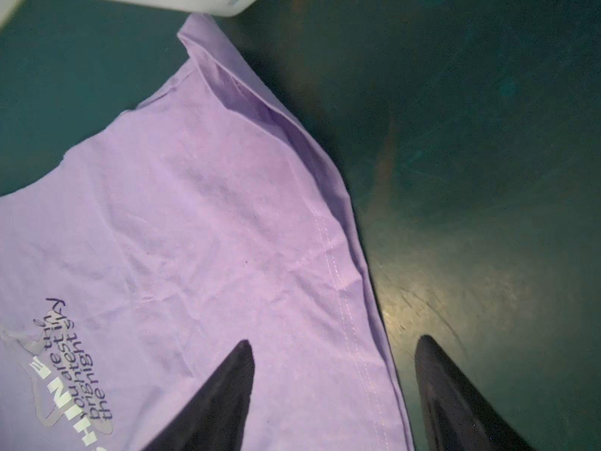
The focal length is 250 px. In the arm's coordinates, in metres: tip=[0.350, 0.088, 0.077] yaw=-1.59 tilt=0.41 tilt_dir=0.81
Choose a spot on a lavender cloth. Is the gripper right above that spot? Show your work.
Lavender cloth: pixel (181, 243)
Where the gripper would land: (357, 278)
Offset right in the image ≈ -0.130 m
Offset up in the image ≈ 0.009 m
Image right, in the arm's axes = (cos(yaw), sin(yaw)) = (cos(-1.59), sin(-1.59)) = (-0.019, -1.000)
Image up, in the arm's axes = (-sin(yaw), cos(yaw)) = (1.000, -0.019)
Move = offset right * image right + offset up * image up = -0.130 * (-0.019, -1.000) + 0.009 * (1.000, -0.019) = (0.011, 0.130) m
Goal = tip + move = (0.350, 0.088) + (0.011, 0.130) = (0.361, 0.218) m
Distance to move = sqrt(0.011^2 + 0.130^2) = 0.130 m
Lined up (within 0.02 m)? 0.130 >= 0.02, so no
